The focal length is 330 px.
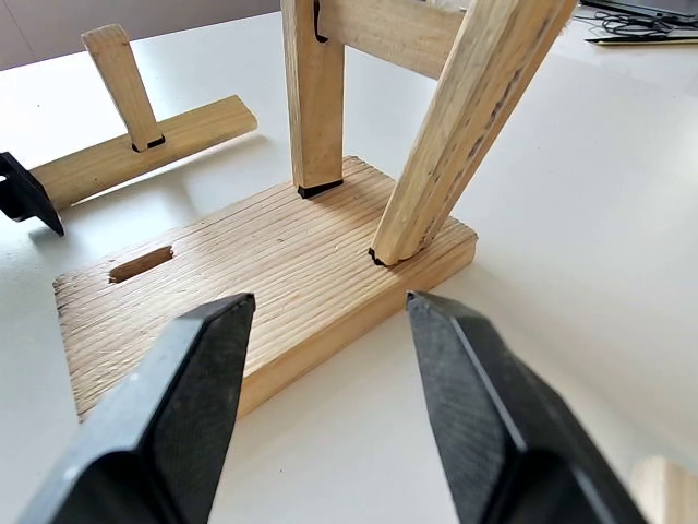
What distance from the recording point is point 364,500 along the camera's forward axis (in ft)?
0.468

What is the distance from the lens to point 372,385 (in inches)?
6.88

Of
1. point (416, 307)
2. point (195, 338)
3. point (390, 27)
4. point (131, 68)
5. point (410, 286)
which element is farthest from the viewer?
point (131, 68)

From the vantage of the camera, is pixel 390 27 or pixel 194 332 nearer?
pixel 194 332

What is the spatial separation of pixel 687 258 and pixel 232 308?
29.0cm

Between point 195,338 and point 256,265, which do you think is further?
point 256,265

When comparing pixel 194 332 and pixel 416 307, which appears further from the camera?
pixel 416 307

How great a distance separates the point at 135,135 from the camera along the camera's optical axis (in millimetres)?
289

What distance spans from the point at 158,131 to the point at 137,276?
0.576 feet

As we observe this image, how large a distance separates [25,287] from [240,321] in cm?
24.0

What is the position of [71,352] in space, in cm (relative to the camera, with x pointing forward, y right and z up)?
(16.3, -13.3, -3.5)

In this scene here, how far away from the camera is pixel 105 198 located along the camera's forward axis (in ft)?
0.968

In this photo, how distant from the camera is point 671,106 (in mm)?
352

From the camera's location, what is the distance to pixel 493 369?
0.062 m

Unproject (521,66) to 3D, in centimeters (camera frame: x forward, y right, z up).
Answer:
(11.6, 6.3, 7.5)

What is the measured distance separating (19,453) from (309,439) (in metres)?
0.145

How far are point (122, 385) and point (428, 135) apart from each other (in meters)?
0.135

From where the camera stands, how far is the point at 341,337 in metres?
0.181

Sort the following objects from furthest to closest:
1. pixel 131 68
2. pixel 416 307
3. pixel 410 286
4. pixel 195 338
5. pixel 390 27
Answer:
pixel 131 68 > pixel 410 286 > pixel 390 27 > pixel 416 307 > pixel 195 338

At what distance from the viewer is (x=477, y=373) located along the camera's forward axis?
62 millimetres

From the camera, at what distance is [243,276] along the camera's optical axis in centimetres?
19.1

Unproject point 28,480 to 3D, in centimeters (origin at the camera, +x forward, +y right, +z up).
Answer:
(15.2, -14.8, -9.4)

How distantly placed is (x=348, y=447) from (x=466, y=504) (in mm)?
98
